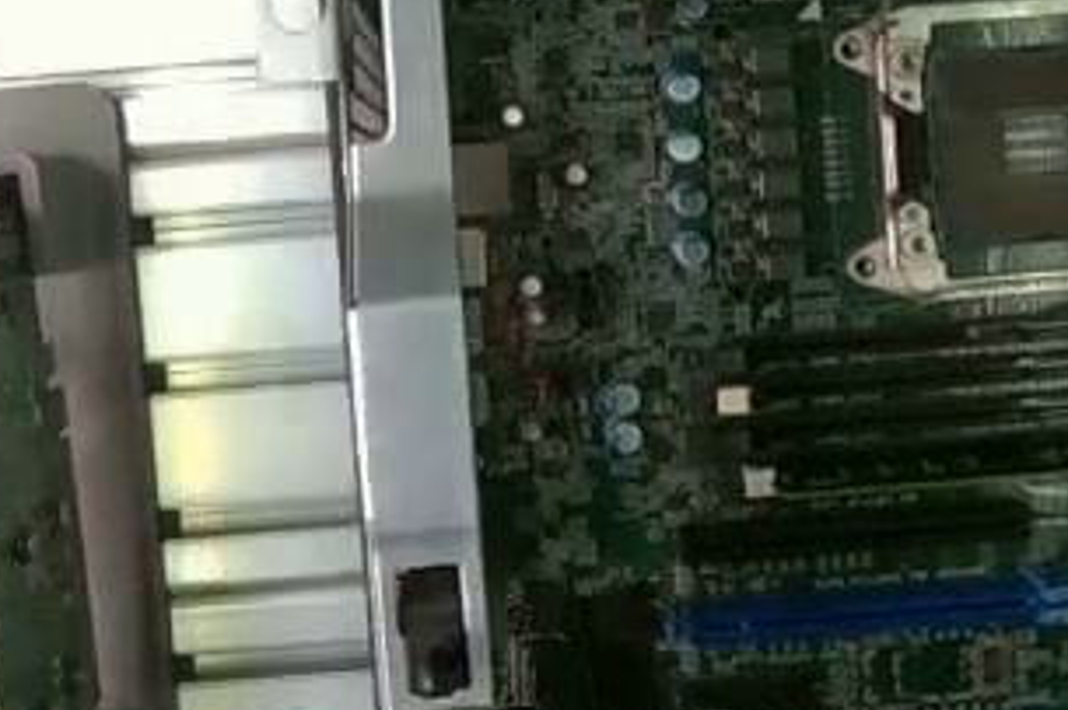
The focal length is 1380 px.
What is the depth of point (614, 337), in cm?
35.5
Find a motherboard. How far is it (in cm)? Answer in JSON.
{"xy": [1017, 211], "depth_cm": 35.4}
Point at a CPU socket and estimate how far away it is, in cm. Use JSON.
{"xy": [1034, 113], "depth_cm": 35.3}
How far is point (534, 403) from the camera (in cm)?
35.3
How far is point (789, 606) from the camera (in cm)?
35.5
